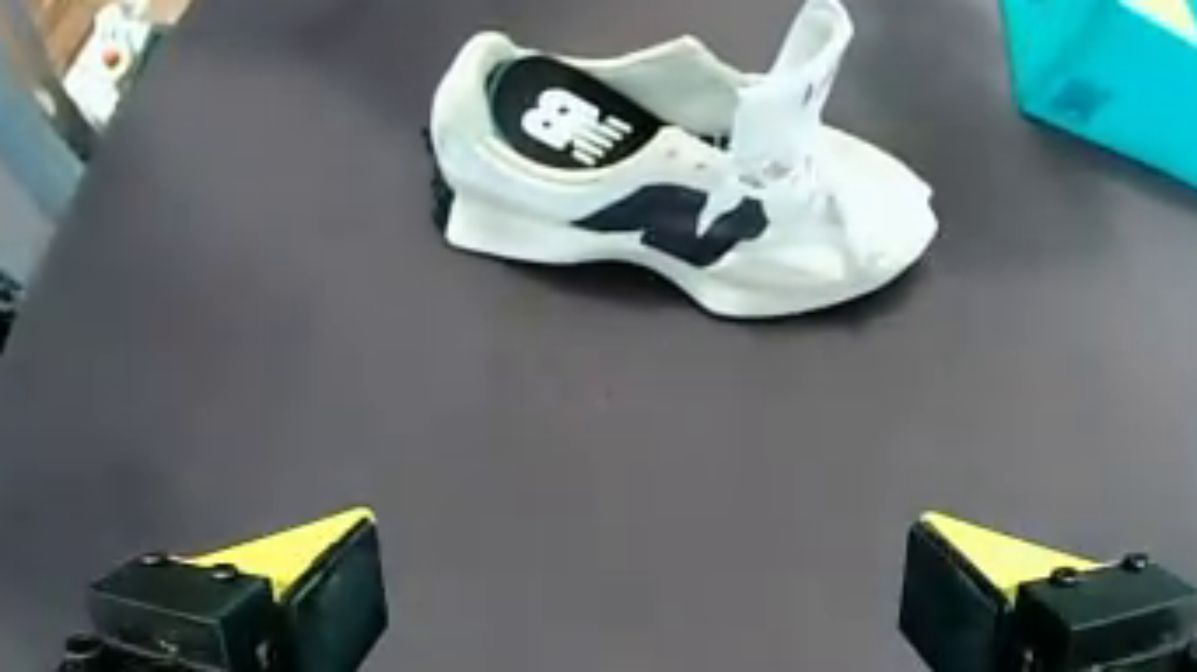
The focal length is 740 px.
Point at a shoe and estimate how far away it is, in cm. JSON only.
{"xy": [656, 159], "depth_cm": 33.2}
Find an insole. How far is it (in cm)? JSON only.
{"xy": [554, 113], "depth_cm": 36.2}
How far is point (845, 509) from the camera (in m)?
0.38
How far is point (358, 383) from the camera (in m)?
0.37
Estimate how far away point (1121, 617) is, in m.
0.06
